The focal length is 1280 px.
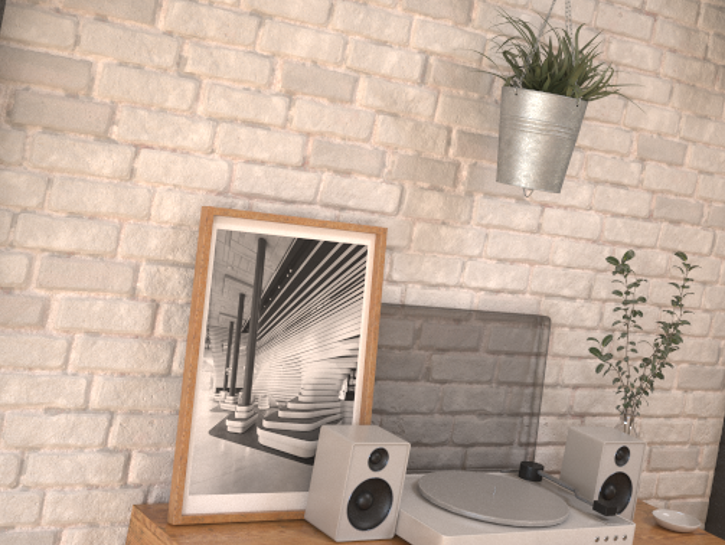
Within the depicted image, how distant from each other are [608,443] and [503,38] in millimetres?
924

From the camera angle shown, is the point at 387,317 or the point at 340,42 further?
the point at 387,317

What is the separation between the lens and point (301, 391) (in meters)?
2.60

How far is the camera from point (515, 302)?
9.73 ft

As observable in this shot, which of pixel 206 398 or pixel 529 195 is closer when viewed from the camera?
pixel 206 398

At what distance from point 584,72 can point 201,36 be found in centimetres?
79

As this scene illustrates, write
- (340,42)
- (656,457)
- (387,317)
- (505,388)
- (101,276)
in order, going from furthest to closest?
(656,457)
(505,388)
(387,317)
(340,42)
(101,276)

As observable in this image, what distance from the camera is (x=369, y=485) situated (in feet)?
8.29

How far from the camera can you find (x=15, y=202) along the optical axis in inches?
91.2

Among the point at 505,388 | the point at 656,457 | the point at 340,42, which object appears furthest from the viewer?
the point at 656,457

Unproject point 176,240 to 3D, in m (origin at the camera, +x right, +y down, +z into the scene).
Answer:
(-0.35, -0.06, 2.49)

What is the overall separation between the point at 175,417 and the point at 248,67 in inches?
27.2

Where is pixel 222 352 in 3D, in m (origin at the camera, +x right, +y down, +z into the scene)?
(-0.26, 0.15, 2.50)

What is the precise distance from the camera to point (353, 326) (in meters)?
2.66

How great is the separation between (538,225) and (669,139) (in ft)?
1.50

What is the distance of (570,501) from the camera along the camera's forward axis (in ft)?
9.22

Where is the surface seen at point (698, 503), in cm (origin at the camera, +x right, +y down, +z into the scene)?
(90, 62, 344)

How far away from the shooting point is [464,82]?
2.77 meters

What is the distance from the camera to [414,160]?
8.99 feet

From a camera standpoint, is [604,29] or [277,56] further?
[604,29]

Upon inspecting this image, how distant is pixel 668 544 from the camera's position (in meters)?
2.81

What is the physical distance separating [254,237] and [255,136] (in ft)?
0.65

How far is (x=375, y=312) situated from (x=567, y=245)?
0.60 meters
